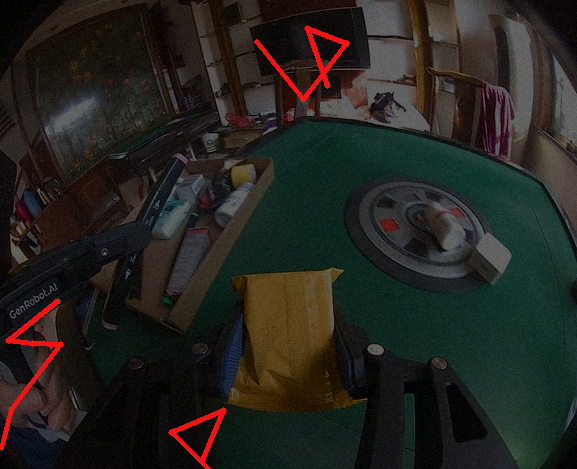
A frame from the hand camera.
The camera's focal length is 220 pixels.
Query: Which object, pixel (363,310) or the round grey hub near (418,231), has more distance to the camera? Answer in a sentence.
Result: Out of pixel (363,310) and the round grey hub near (418,231), the one further from the camera is the round grey hub near (418,231).
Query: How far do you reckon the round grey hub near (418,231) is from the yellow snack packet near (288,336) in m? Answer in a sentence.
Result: The vector from the round grey hub near (418,231) to the yellow snack packet near (288,336) has a length of 0.224 metres.
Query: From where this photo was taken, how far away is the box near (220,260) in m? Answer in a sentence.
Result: The box near (220,260) lies at roughly 0.237 metres from the camera.
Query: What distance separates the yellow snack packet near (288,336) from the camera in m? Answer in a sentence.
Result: The distance from the camera to the yellow snack packet near (288,336) is 0.093 metres.
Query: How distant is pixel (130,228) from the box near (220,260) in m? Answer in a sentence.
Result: As the crow flies, the box near (220,260) to pixel (130,228) is 0.122 metres.
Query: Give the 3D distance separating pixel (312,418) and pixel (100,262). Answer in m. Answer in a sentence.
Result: Taking depth into account, pixel (312,418) and pixel (100,262) are 0.180 metres apart.
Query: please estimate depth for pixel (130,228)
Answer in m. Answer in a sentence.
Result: From the look of it, pixel (130,228) is 0.122 metres from the camera.
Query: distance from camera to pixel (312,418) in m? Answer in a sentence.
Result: The distance between the lens and pixel (312,418) is 0.128 metres.
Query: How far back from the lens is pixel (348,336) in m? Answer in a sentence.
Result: Pixel (348,336) has a depth from the camera of 0.084 metres.
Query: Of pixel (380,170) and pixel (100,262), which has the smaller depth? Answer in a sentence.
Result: Of pixel (380,170) and pixel (100,262), the lower depth value goes to pixel (100,262).
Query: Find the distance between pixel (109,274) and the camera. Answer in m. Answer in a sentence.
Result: The camera sees pixel (109,274) at a depth of 0.260 metres.
